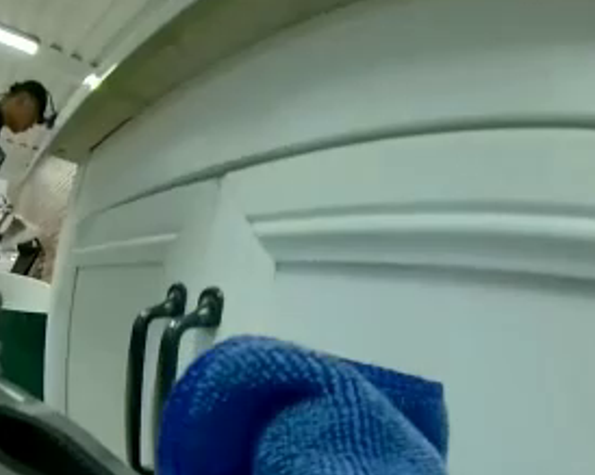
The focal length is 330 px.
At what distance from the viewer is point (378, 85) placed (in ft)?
0.482

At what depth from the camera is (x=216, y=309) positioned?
15.6cm

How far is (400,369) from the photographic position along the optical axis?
103mm

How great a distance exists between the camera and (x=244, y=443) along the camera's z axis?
7.4cm

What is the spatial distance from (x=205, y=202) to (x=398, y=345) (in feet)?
0.473

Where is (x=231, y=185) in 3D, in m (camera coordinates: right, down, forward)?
(-0.036, -0.029, 0.190)

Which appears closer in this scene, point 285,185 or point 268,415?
point 268,415

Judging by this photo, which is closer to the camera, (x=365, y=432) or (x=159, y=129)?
(x=365, y=432)

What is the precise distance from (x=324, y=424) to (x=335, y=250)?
0.079 metres

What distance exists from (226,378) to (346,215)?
0.081 metres

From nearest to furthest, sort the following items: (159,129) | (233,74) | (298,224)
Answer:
(298,224)
(233,74)
(159,129)

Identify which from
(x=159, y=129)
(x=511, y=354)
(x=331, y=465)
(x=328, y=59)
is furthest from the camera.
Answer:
(x=159, y=129)

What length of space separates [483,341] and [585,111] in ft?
0.291

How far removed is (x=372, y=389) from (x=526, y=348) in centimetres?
5.5

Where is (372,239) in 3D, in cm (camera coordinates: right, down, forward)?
(2.8, 0.0, 12.4)

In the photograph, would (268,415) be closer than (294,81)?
Yes

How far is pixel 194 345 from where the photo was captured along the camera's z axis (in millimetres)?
164

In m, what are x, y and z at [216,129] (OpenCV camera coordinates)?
(-0.051, -0.068, 0.218)

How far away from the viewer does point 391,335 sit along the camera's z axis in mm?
110

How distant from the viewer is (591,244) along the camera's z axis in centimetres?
7.5

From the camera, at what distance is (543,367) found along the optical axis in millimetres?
75

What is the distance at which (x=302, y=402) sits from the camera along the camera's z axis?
2.75 inches

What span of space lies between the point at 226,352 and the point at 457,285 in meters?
0.075
